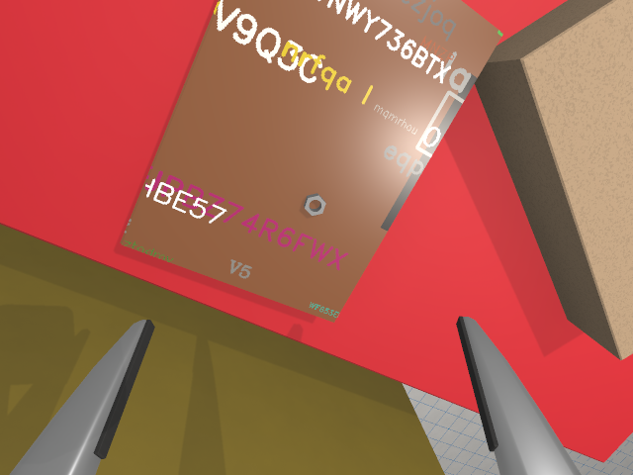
The separation between the fingertips and the book measures 9.5 cm.
The horizontal offset in the image from the tool tip to the spot at pixel (573, 406) is 21.0 cm to the right.
For the fingertips to be even with the nut, the arm must advance 7.6 cm.
Seen from the camera, the spot at pixel (573, 406) lies at a depth of 33.4 cm.
